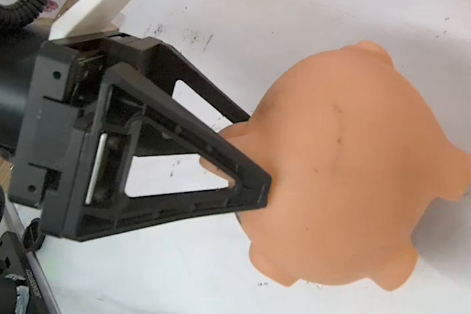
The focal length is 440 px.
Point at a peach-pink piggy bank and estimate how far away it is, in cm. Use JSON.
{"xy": [346, 139], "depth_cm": 18.9}
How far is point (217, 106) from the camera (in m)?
0.264
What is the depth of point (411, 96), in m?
0.201
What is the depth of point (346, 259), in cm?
19.6
